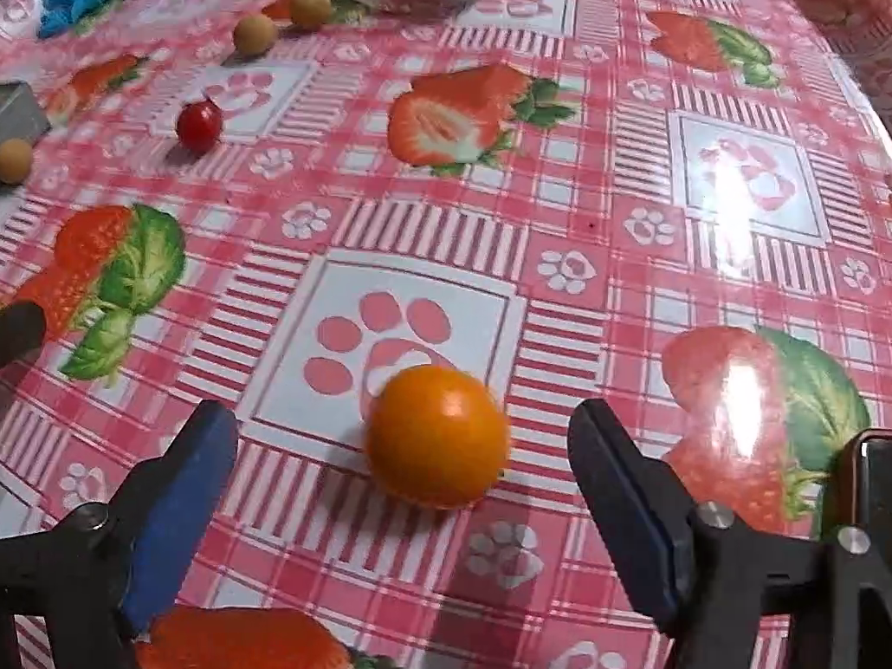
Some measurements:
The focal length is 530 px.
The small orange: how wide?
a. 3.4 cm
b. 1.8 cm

a

